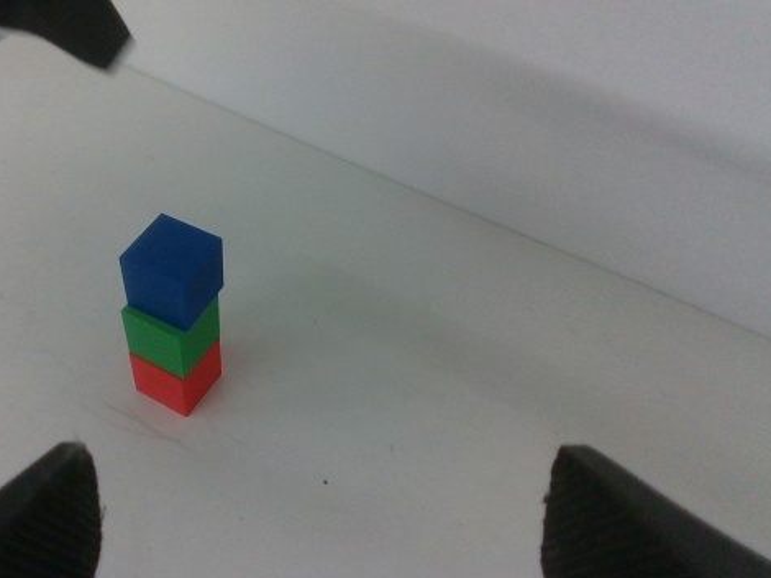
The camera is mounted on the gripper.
> How far left or right of the fingertips is the green cube @ (166, 345) (m)?
0.093 m left, roughly.
> fingertips—the blue cube @ (171, 261) distance (m)?
Close to 0.371 m.
> Distance from the jaw tips to the green cube @ (166, 345) along the approach axis (m)?
I'd say 0.377 m.
